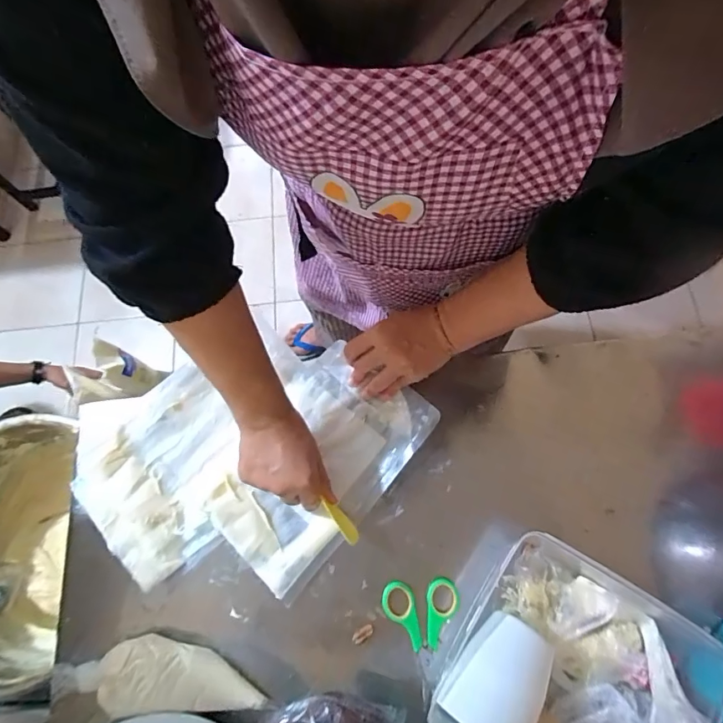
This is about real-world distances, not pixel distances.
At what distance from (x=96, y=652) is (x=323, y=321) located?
640 millimetres

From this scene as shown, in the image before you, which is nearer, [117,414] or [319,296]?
[117,414]

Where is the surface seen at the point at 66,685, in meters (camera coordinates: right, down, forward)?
(-0.287, 0.315, 0.436)

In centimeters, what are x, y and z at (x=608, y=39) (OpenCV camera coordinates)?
(7.9, -10.4, 14.1)

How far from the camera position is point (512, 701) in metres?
0.368

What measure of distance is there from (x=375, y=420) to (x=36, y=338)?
1375 millimetres

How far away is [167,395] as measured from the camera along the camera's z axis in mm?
497

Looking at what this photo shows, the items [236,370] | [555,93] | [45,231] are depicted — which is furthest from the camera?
[45,231]

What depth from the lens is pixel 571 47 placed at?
0.148m

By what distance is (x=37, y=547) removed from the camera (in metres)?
0.791

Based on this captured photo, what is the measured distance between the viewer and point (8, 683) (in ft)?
1.977

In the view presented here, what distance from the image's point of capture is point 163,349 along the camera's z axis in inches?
53.42

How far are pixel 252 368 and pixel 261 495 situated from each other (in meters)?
0.167

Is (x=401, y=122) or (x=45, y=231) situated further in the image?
(x=45, y=231)

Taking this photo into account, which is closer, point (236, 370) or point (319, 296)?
point (236, 370)

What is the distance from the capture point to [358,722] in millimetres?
403

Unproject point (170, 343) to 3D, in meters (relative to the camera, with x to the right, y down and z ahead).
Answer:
(-0.581, -0.056, 1.359)

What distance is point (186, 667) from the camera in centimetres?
42.4

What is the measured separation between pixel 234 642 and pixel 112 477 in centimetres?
23.1

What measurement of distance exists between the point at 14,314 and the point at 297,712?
1.625 metres

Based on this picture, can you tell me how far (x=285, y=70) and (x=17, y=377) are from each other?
1289 mm

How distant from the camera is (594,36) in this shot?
0.144m

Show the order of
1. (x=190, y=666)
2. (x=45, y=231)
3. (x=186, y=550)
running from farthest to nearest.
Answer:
(x=45, y=231) → (x=186, y=550) → (x=190, y=666)
